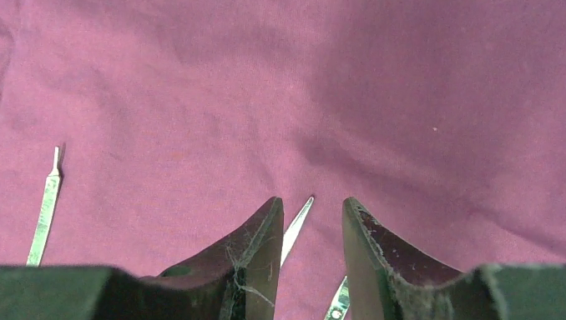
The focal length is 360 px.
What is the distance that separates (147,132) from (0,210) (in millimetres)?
128

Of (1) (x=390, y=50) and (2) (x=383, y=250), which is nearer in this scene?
(2) (x=383, y=250)

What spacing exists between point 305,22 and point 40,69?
0.579 feet

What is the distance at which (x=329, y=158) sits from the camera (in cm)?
22.0

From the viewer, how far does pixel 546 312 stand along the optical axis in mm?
29

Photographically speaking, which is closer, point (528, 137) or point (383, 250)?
point (383, 250)

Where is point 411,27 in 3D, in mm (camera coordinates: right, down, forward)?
(73, -76, 199)

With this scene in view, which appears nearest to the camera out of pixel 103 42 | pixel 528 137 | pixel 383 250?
pixel 383 250

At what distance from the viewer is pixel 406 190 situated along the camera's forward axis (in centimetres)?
21.3

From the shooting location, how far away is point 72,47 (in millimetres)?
241

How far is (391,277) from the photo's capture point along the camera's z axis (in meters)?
0.067

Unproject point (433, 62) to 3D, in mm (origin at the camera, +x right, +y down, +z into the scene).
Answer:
(86, -56, 199)

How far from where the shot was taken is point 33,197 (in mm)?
264

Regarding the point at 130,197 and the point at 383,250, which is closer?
the point at 383,250

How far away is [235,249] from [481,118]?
172 millimetres

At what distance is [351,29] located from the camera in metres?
0.206

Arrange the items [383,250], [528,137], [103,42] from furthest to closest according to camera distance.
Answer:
1. [103,42]
2. [528,137]
3. [383,250]

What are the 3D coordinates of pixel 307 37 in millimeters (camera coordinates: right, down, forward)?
(15, -72, 211)

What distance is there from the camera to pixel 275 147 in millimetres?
225

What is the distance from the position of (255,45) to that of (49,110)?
0.481 ft

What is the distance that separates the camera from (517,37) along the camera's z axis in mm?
188

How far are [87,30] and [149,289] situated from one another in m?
0.245

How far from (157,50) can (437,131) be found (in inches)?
7.00
